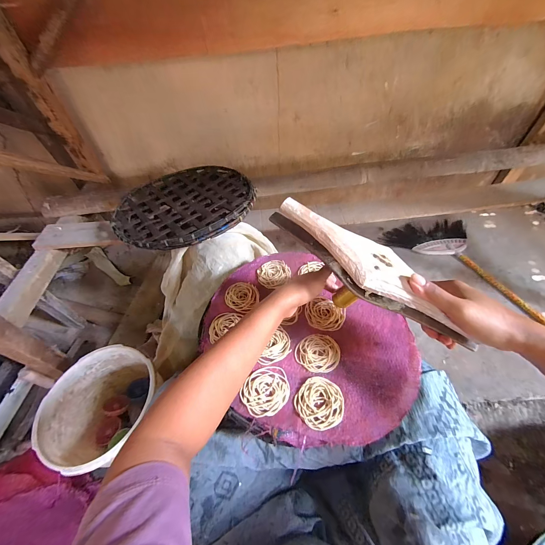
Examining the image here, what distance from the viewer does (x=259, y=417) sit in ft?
1.159

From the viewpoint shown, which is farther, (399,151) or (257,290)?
(399,151)

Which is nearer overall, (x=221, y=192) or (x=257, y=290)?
(x=257, y=290)

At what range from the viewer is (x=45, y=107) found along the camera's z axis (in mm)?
735

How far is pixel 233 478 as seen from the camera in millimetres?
387

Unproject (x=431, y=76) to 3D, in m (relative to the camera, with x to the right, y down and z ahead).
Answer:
(0.521, -0.638, 0.823)

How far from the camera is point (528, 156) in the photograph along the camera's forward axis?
780 mm

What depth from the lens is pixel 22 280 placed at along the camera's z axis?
2.032 ft

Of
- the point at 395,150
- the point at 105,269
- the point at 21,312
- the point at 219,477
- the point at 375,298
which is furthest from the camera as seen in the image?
the point at 105,269

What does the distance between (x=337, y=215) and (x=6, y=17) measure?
96.1 centimetres

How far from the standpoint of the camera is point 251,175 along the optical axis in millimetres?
1075

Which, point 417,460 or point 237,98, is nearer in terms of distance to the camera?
point 417,460

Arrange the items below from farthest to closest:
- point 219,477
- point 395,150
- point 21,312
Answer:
1. point 395,150
2. point 21,312
3. point 219,477

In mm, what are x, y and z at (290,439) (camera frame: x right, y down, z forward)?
(24, 223, 337)

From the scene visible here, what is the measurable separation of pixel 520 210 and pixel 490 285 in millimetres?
542

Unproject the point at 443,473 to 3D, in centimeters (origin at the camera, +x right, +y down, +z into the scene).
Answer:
(25.2, 29.5, 37.0)

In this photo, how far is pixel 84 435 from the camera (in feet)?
1.936

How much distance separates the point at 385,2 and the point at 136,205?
0.835 meters

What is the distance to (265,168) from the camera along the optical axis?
3.467ft

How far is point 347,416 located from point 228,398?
0.554 feet

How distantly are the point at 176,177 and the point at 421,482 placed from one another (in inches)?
34.80

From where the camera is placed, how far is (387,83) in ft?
2.747

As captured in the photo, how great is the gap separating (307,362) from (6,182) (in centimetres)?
146.4
